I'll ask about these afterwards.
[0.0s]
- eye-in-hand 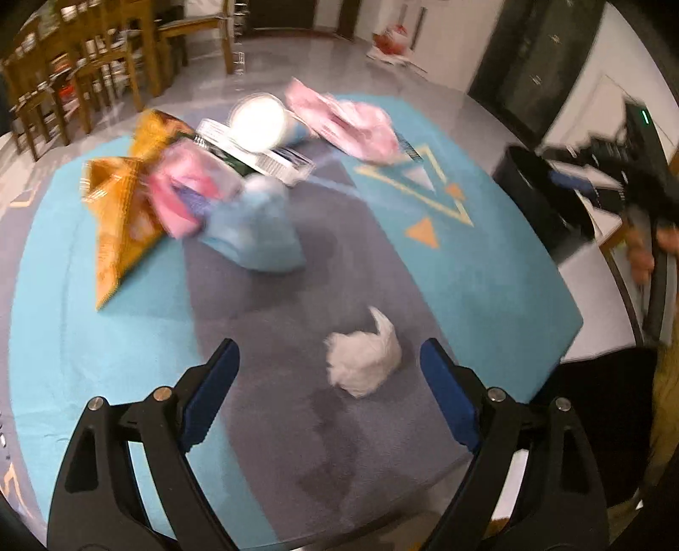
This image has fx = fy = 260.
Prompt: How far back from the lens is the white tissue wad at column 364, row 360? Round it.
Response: It's roughly 6 inches from the lens.

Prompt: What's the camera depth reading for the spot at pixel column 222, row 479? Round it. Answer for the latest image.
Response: Looks like 4 inches.

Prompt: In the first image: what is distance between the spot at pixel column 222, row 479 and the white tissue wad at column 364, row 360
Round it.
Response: 5 inches or so.

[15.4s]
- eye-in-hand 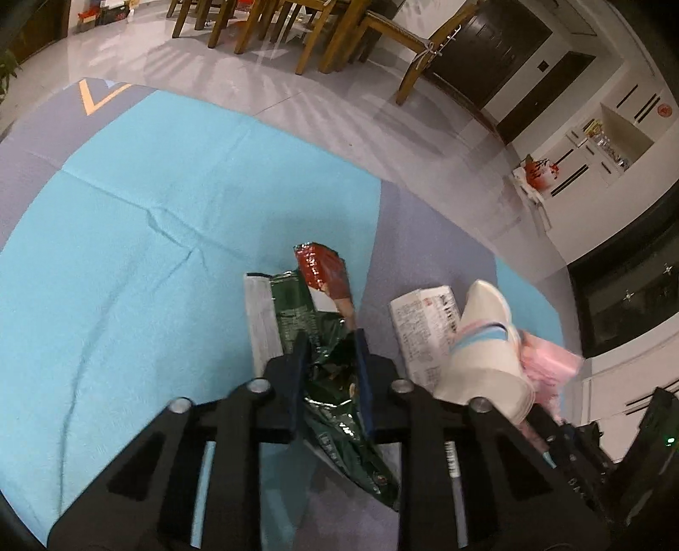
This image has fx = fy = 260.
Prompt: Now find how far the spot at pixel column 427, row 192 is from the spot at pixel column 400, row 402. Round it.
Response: Best guess: 37 inches.

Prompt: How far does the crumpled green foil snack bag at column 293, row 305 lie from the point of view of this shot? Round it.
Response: The crumpled green foil snack bag at column 293, row 305 sits about 5 inches away.

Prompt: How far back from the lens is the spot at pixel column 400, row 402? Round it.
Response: It's 3 inches away.

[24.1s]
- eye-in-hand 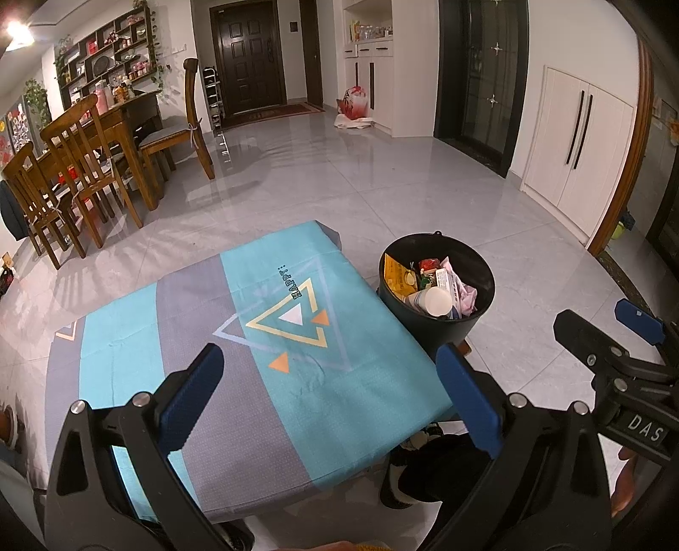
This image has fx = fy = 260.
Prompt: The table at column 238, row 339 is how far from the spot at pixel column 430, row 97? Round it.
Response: The distance is about 97 inches.

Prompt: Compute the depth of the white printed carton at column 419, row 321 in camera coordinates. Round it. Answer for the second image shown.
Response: Roughly 7 inches from the viewpoint.

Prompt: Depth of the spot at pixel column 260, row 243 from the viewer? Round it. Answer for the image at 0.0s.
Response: I'd estimate 7 inches.

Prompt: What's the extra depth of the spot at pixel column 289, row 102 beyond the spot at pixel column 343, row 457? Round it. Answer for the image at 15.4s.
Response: Roughly 28 inches farther from the camera.

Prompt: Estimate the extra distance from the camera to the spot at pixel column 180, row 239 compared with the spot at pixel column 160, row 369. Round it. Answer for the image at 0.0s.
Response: By about 2 inches.

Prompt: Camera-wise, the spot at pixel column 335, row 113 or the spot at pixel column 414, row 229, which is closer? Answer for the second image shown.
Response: The spot at pixel column 414, row 229, by the look of it.

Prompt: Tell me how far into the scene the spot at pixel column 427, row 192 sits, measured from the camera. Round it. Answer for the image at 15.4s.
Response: The depth is 35 inches.

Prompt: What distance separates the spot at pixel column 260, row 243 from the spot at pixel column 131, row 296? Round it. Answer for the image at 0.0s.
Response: About 5 inches, straight-line.

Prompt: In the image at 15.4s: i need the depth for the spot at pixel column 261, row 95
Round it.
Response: Close to 30 inches.

